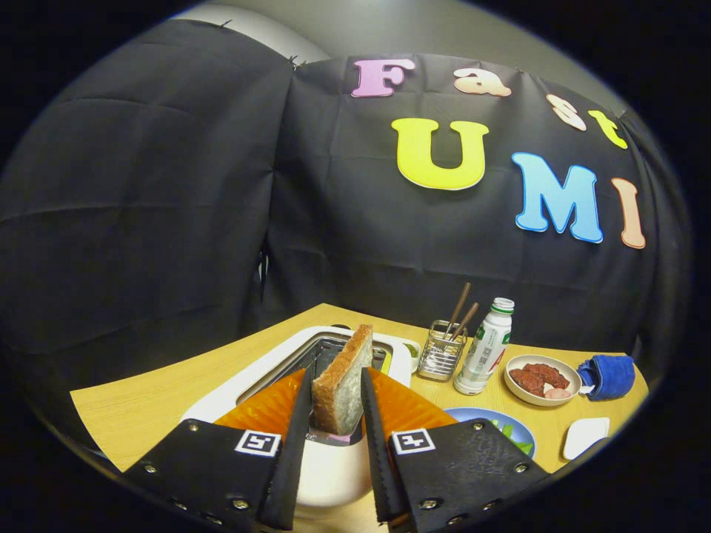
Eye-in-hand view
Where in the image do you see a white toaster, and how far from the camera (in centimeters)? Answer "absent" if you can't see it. (261, 367), 15.4 centimetres
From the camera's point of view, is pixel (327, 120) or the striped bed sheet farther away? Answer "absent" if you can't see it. absent
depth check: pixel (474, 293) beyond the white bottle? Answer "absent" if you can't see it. Yes
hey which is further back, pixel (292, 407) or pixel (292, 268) Pixel (292, 268)
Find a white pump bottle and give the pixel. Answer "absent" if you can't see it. absent
